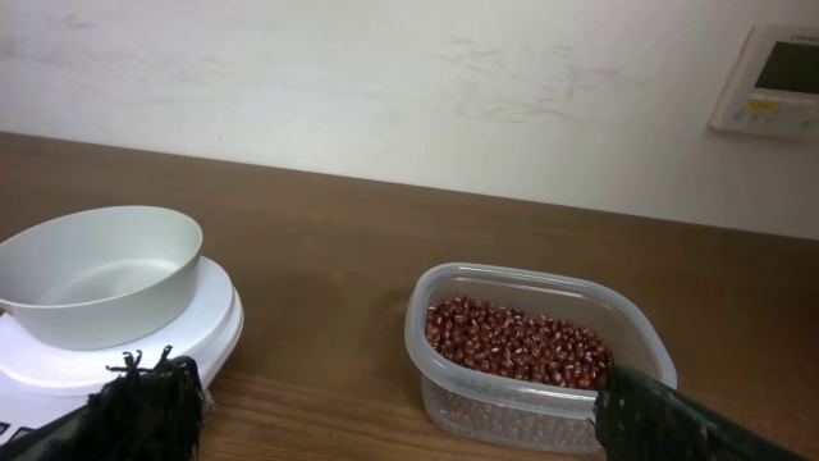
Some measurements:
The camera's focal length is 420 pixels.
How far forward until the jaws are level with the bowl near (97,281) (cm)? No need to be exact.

19 centimeters

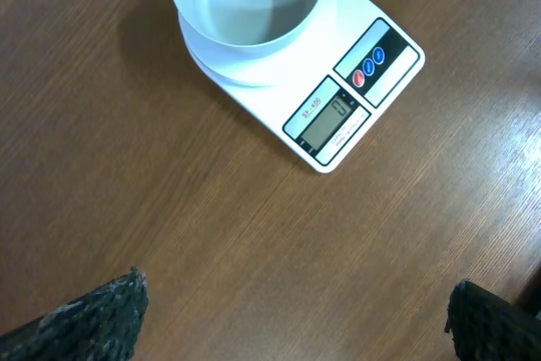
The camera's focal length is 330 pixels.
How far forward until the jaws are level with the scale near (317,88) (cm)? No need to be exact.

24 centimeters

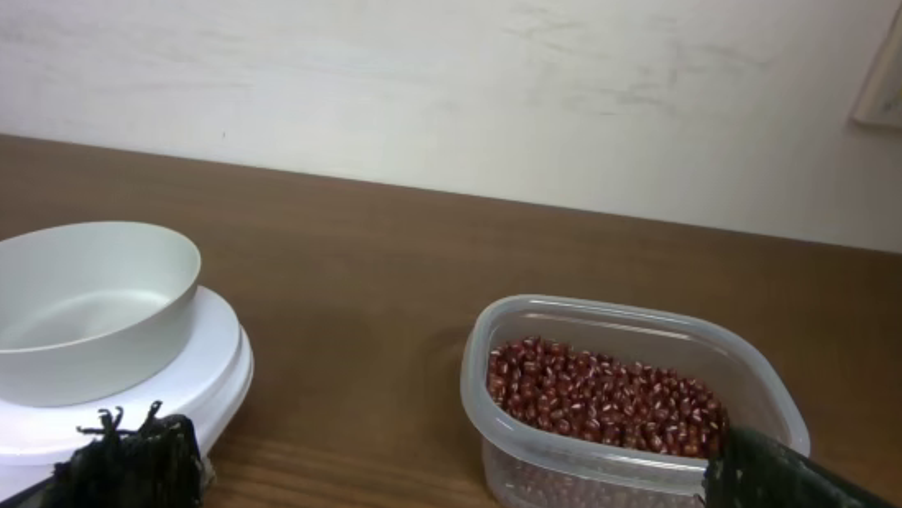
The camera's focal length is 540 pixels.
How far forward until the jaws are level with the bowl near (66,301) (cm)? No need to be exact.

20 centimeters

